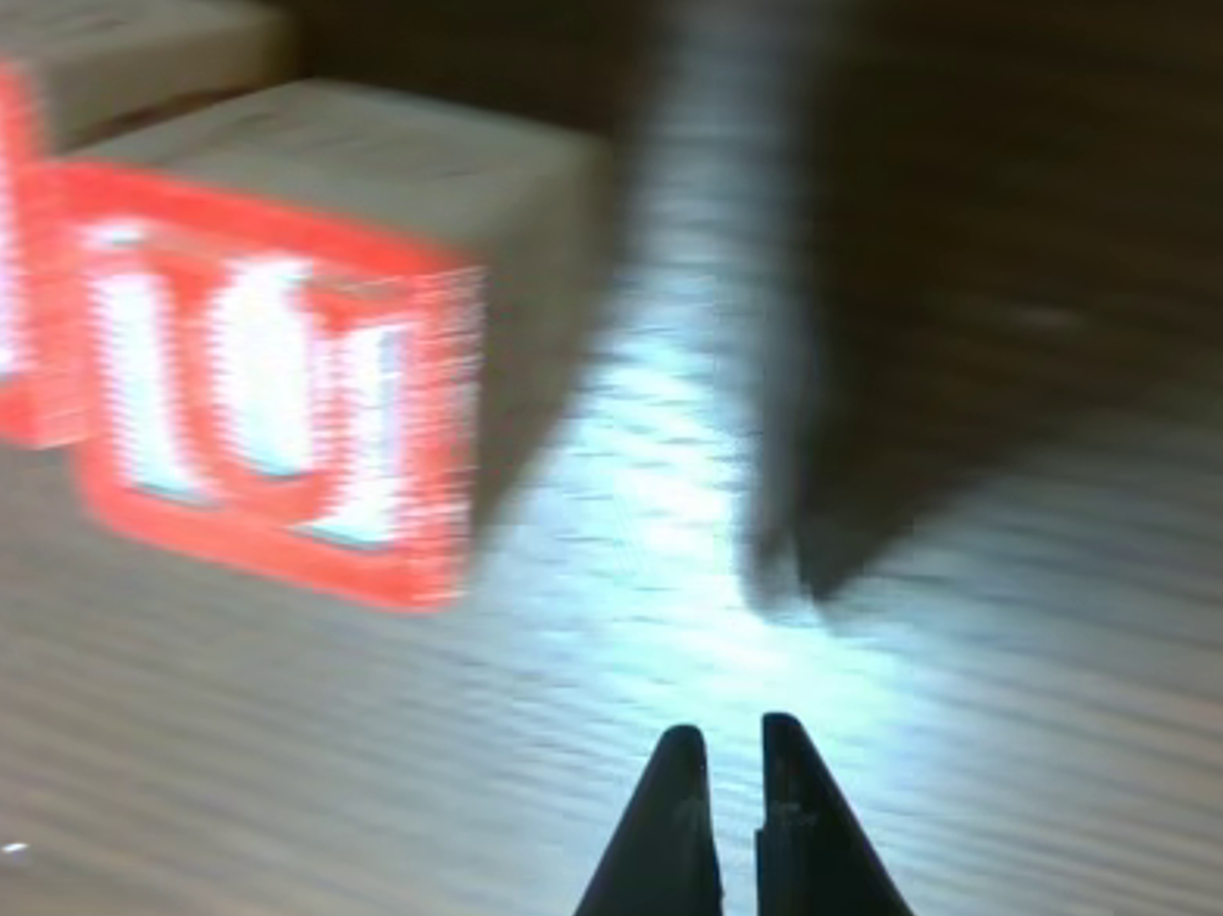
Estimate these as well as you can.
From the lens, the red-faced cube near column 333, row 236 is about 2.5 inches away.
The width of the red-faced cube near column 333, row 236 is 1.5 inches.
